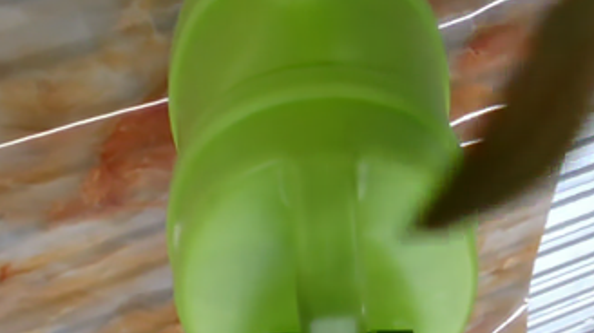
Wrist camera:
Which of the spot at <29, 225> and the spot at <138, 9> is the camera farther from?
the spot at <29, 225>
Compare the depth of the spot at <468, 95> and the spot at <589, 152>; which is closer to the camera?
the spot at <468, 95>
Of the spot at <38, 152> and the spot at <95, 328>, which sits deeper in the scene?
the spot at <95, 328>
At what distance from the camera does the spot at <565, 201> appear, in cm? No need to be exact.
roughly 70 centimeters
